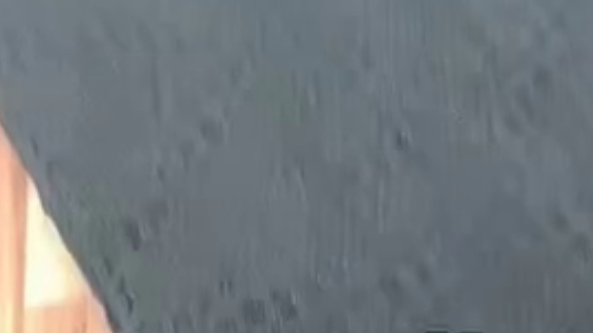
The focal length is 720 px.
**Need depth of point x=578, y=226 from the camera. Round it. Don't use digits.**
six inches

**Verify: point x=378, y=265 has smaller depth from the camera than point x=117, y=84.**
yes

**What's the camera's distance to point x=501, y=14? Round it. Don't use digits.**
six inches

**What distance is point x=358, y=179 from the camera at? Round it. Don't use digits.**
six inches

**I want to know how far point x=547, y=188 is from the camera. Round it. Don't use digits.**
six inches

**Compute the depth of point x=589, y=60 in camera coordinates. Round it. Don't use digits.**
six inches

